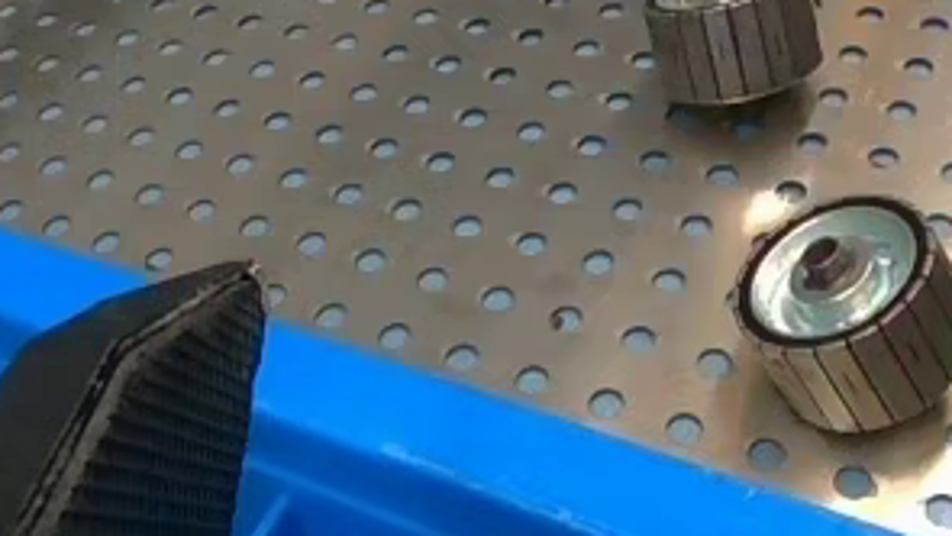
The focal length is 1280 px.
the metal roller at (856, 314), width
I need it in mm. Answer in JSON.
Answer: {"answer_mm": 35}
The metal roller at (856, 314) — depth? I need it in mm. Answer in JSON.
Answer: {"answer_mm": 207}
